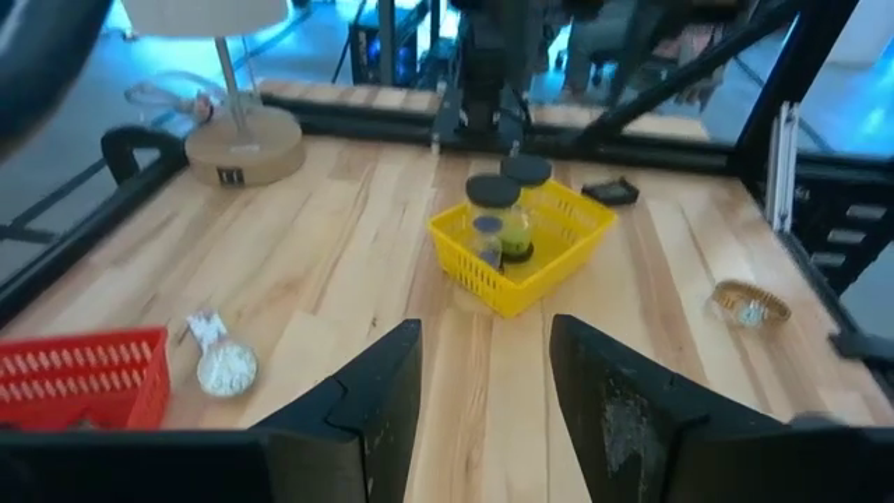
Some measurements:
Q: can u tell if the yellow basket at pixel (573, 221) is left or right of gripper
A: Right.
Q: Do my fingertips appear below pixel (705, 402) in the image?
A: No.
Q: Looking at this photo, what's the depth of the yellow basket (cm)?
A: 46 cm.
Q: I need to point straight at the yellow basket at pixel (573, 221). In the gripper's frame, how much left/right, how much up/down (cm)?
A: 11 cm right; 7 cm down.
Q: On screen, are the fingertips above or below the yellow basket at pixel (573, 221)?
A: Below.
